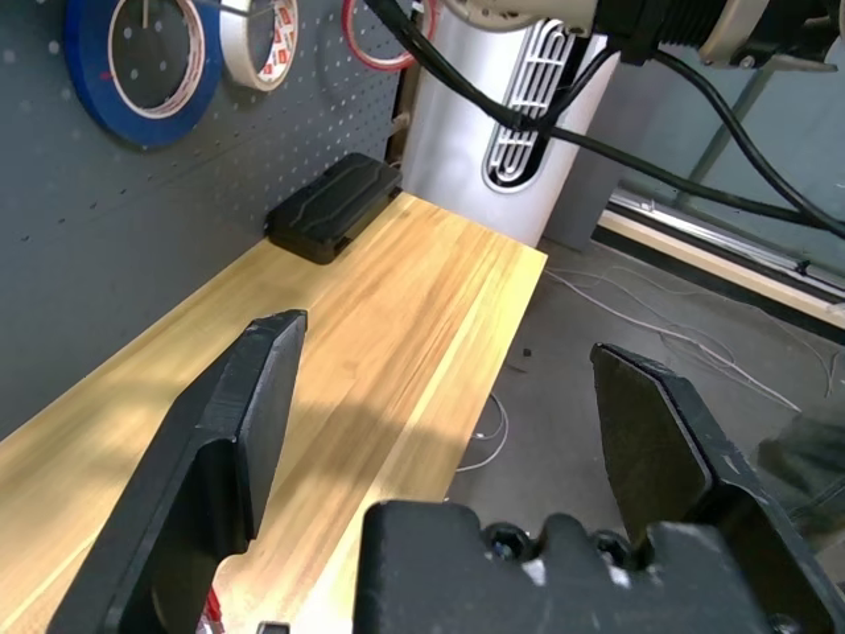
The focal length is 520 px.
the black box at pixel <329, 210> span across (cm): 8.2
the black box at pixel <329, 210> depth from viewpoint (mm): 572
